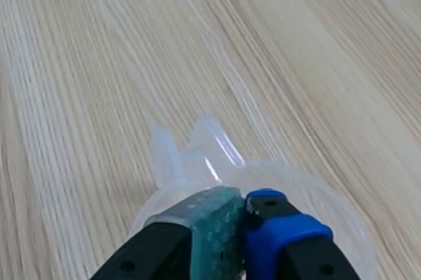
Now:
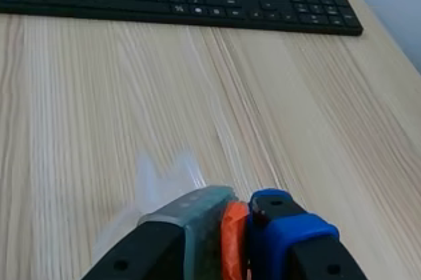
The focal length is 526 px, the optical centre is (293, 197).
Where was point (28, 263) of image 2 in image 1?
[47, 267]
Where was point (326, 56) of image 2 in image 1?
out of view
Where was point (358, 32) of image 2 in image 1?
out of view
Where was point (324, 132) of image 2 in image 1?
[345, 66]
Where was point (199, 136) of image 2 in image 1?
[209, 91]
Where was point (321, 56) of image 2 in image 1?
out of view
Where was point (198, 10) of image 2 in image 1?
out of view
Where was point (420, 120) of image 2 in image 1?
out of view
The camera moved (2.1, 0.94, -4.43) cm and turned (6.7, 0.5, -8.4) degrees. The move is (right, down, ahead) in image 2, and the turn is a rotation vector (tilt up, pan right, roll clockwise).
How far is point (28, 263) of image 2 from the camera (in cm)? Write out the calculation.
Match in image 1: (47, 267)
Lens distortion: small
With the camera's turn undone = (47, 267) rotated by (-6.7, -0.5, 8.4) degrees = (24, 293)
Disparity in y = 293 − 263 = 30 px
Pixels from centre = 293 − 197 = 96 px
Depth = (focal length × move down − pixels from centre × move ahead) ÷ disparity = (526 × 0.94 − 96 × (-4.43)) ÷ 30 = (494.44 − (-425.28)) ÷ 30 = 919.72 ÷ 30 = 30.7 cm
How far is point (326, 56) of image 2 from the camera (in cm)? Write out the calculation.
Match in image 1: out of view, so can't triangulate
Depth ≈ 55.0 cm
